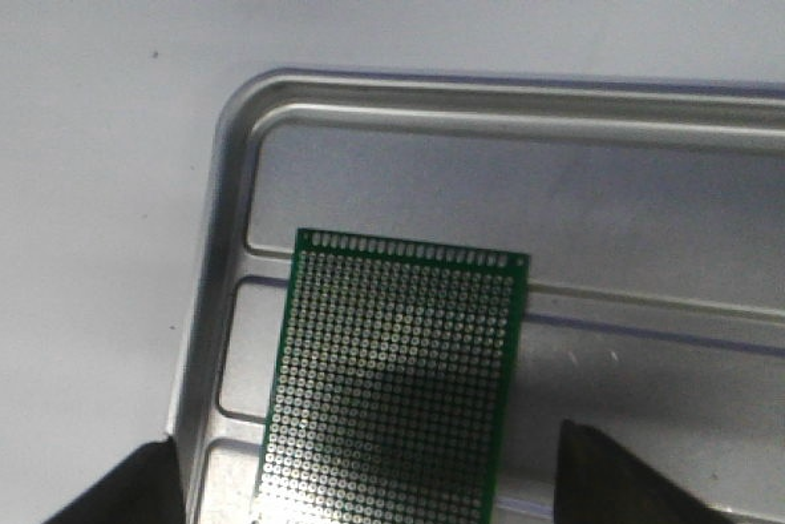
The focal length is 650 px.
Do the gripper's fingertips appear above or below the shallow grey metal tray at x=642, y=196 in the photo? below
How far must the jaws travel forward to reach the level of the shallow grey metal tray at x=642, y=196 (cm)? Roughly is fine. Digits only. 6
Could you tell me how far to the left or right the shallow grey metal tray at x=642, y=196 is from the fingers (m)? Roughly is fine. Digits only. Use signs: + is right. 0.06
